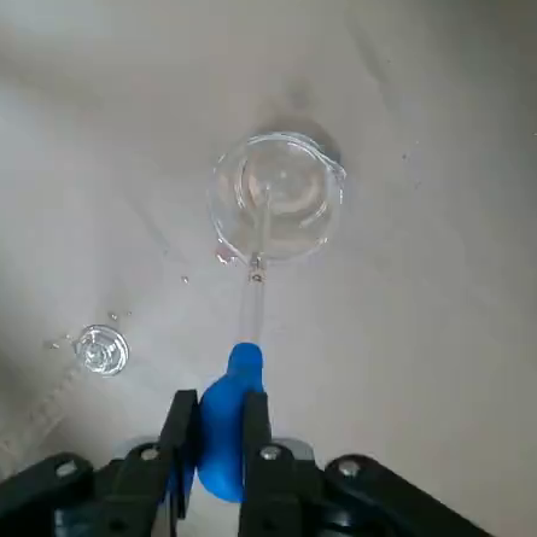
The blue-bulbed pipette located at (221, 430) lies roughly 1.7 cm from the fingertips.
